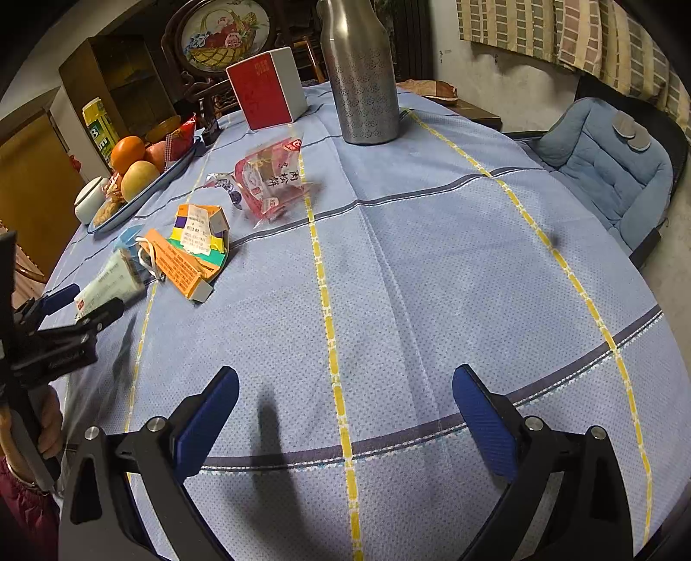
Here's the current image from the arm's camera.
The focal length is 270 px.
Am I right that point (500, 114) is closer to the camera than point (268, 405), or not?
No.
what's the real distance the red box at (264, 93) to point (358, 483)
(Unit: cm)
50.8
